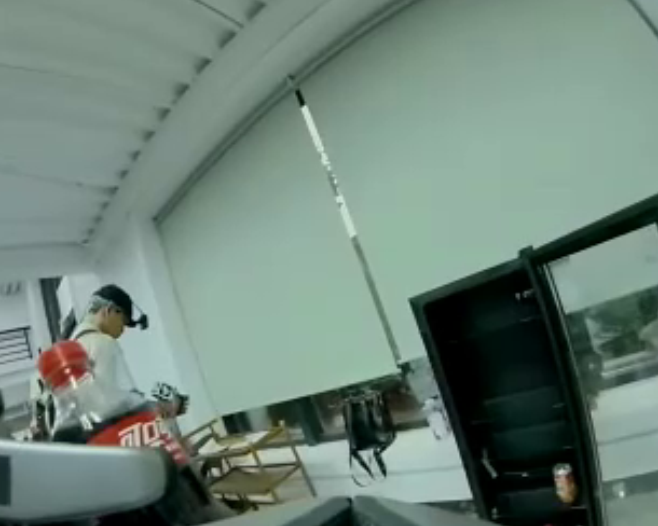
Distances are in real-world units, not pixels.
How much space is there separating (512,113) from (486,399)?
1209 mm

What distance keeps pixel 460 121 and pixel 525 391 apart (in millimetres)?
1187

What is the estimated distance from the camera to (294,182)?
195.0cm

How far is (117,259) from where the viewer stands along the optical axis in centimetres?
292.0

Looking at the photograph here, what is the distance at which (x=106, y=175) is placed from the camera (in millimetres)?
2527

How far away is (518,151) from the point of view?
4.173 ft

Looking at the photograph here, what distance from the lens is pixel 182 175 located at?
2.511 meters

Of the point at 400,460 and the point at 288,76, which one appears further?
the point at 288,76

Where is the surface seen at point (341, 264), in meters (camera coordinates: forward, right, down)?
(1.759, 0.068, 0.004)

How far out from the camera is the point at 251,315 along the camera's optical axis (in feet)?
7.102

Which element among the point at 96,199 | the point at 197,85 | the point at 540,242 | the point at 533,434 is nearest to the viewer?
the point at 533,434

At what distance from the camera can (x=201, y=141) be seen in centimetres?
225.7

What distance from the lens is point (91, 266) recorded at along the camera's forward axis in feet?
10.694

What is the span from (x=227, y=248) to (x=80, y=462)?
2.294 m

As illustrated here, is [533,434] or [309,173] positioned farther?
[309,173]

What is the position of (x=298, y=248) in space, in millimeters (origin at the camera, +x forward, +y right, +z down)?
(1923, -175, -83)

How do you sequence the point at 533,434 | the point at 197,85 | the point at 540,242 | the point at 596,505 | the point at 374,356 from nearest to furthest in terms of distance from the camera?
1. the point at 596,505
2. the point at 533,434
3. the point at 540,242
4. the point at 374,356
5. the point at 197,85

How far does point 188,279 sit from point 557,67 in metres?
2.691

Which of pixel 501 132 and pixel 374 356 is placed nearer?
pixel 501 132

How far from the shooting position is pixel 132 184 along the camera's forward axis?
2583 mm

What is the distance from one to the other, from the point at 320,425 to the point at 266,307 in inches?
34.85

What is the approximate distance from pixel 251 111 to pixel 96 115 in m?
1.042

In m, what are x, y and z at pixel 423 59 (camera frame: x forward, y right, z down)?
(1.513, 0.434, -1.018)
